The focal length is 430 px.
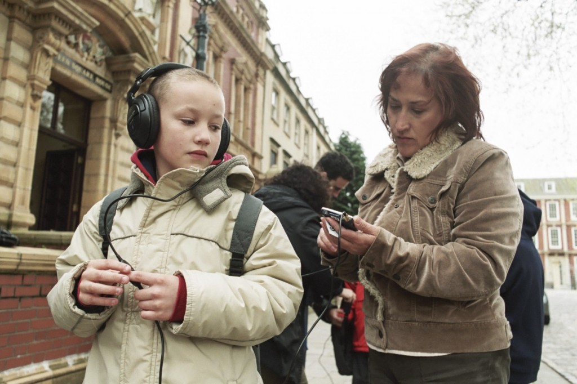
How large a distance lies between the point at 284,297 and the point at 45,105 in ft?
29.4

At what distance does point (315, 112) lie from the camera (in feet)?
105

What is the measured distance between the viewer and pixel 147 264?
1.36 meters

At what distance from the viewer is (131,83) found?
31.8 ft

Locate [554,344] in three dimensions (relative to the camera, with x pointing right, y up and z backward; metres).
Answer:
(5.29, -3.04, -8.53)

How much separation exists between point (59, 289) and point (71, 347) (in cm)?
265

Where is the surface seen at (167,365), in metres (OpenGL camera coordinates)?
(-0.36, -0.51, -1.27)

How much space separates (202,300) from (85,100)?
9689 millimetres

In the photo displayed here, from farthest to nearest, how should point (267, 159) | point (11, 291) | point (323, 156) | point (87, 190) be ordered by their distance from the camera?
point (267, 159) > point (87, 190) > point (323, 156) > point (11, 291)

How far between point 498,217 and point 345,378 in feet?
15.7

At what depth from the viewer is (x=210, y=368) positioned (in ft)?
4.24

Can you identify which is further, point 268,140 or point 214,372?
point 268,140

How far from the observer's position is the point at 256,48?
19.2m

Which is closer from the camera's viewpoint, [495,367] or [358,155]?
[495,367]

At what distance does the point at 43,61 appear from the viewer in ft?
24.8

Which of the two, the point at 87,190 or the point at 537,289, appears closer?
the point at 537,289

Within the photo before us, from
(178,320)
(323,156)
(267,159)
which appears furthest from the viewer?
(267,159)

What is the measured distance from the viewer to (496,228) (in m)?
1.38

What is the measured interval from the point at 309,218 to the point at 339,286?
19.9 inches

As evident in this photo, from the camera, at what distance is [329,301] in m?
1.84

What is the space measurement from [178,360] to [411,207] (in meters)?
0.95

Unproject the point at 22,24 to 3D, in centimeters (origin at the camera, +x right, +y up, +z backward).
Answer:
(-459, 290, -742)

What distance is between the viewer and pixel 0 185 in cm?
693
